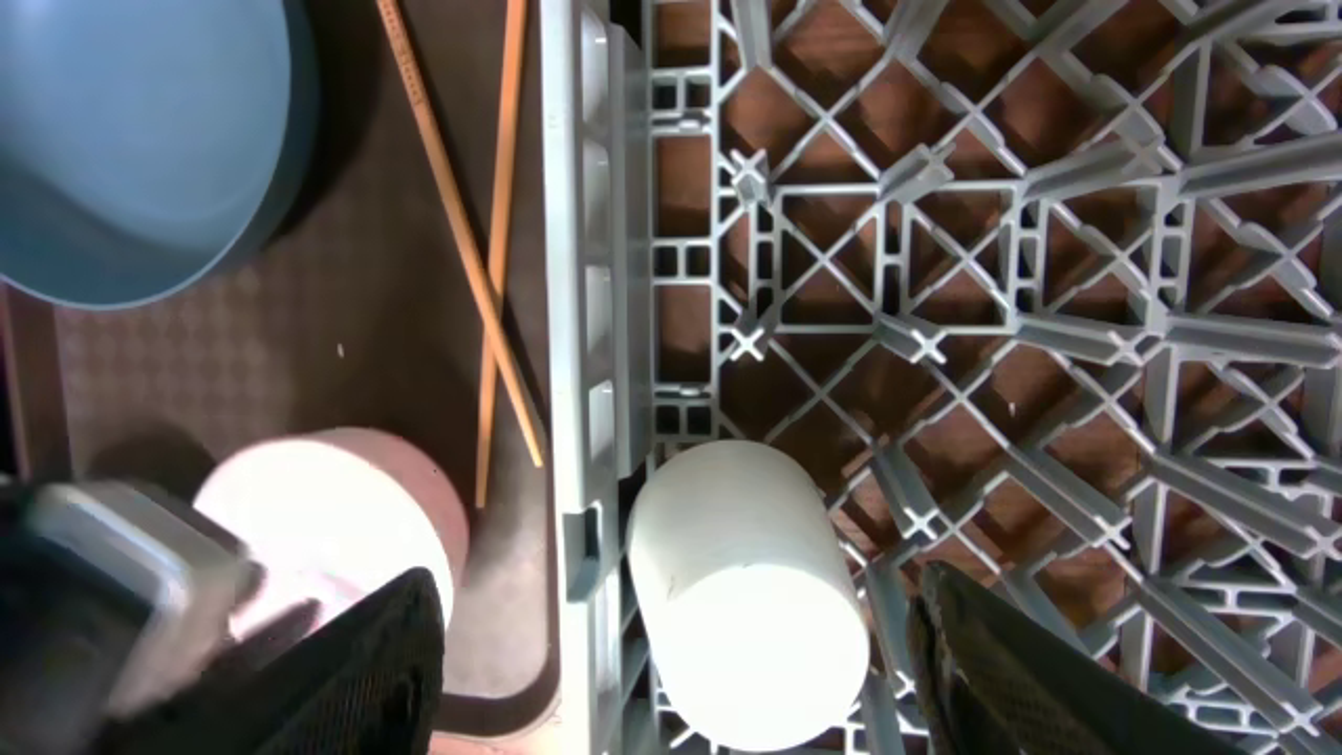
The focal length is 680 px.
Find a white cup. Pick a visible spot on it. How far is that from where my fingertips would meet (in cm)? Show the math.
Where the fingertips would meet: at (663, 624), depth ~ 9.5 cm
White cup: at (743, 584), depth ~ 18.0 cm
Ahead = object depth - fingertip depth = 18.0 - 9.5 = 8.5 cm
Right of the fingertips ~ 2.1 cm
Down from the fingertips ~ 2.1 cm
Total distance = sqrt(ahead**2 + right**2 + down**2) = sqrt(8.5**2 + 2.1**2 + 2.1**2) = 9.0 cm
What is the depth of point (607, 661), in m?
0.24
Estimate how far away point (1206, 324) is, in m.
0.23
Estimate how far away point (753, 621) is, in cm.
18.2
